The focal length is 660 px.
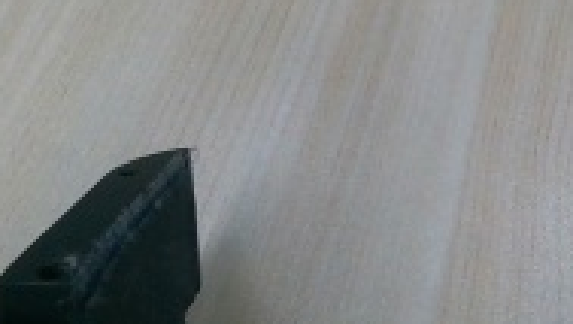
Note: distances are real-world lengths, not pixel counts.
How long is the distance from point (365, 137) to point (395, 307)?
0.102 feet

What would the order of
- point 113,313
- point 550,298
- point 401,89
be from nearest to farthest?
point 113,313
point 550,298
point 401,89

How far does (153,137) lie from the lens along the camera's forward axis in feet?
0.400

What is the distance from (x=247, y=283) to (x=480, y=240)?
39 mm

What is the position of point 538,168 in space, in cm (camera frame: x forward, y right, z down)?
(11.1, 4.4, 0.1)

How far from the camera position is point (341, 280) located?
106 mm

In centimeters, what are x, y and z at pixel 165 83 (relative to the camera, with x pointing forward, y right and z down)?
(12.7, -2.2, -1.5)

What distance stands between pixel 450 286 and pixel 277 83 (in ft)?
0.161

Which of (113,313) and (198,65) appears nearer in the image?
(113,313)

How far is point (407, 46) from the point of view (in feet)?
0.411

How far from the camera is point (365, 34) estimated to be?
128 mm

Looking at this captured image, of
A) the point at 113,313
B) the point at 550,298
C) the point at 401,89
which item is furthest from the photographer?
the point at 401,89

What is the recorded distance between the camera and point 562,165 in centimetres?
11.0

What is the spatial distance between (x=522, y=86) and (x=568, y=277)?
0.037 meters

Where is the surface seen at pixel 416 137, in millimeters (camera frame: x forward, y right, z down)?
(116, 24, -4)

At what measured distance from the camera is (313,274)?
107 millimetres

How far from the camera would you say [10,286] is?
0.212 ft

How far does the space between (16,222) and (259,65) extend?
50 millimetres

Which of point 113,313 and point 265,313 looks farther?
point 265,313

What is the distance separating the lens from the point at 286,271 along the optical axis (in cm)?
10.7

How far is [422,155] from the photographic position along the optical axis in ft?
0.374

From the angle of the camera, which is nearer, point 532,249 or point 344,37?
point 532,249
